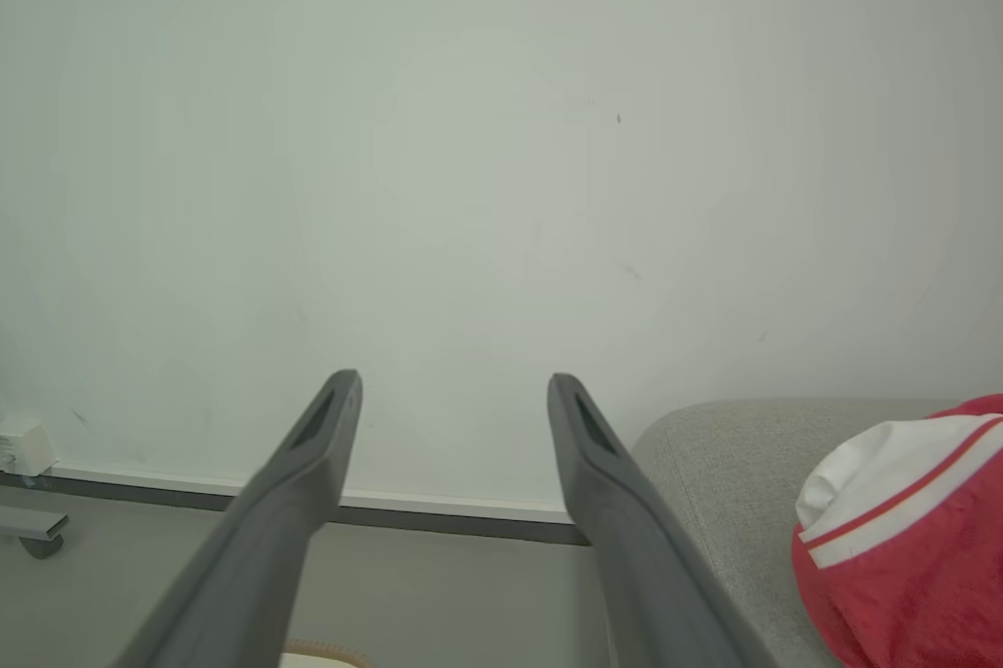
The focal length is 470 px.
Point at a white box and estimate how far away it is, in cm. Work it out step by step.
Location: (17, 436)
Endpoints: (10, 418), (33, 476)
Size in the image = √((33 − 10)² + (476 − 418)²) = 62 px
Actual size ≈ 11.3 cm
Distance = focal length × actual size ÷ size in the image = 470 × 11.3 ÷ 62 = 85.7 cm
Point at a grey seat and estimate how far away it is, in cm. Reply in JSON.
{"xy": [727, 455], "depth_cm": 38.2}
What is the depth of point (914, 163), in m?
0.455
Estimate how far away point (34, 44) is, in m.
0.569
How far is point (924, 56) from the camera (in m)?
0.417
